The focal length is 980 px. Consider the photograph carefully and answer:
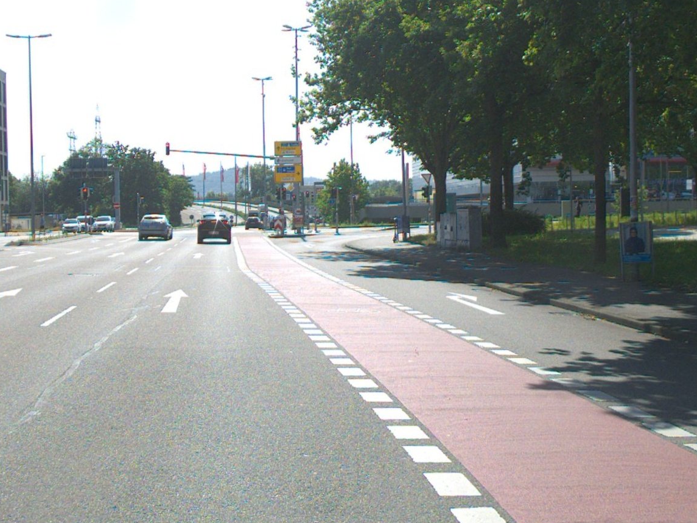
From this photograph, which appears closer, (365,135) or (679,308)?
(679,308)

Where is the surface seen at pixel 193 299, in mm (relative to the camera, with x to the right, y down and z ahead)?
(-2863, 661, 18097)

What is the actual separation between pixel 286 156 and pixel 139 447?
209 ft

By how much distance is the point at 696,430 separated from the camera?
7.43 metres

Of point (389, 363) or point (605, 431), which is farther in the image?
point (389, 363)

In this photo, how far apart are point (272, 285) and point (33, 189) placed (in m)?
31.6

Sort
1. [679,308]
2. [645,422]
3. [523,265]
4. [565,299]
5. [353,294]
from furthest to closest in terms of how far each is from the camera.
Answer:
1. [523,265]
2. [353,294]
3. [565,299]
4. [679,308]
5. [645,422]

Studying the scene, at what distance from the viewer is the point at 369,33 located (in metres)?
32.7

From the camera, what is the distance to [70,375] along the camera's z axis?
367 inches

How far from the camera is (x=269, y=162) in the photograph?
230 ft

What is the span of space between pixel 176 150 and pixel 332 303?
5332cm

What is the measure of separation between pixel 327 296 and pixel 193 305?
10.1 feet

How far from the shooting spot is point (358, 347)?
38.4 feet

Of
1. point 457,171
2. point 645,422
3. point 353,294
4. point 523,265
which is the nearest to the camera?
point 645,422

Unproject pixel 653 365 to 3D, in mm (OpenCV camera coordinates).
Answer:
(3261, 1051, 10758)

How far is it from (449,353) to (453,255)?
77.5 ft

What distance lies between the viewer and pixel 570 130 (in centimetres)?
3267

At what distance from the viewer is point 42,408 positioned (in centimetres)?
776

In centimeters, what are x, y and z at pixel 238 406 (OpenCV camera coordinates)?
(-90, 113, 807)

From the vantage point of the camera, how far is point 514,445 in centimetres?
679

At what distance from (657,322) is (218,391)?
7.91 m

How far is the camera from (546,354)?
37.4ft

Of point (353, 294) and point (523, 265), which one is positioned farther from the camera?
point (523, 265)
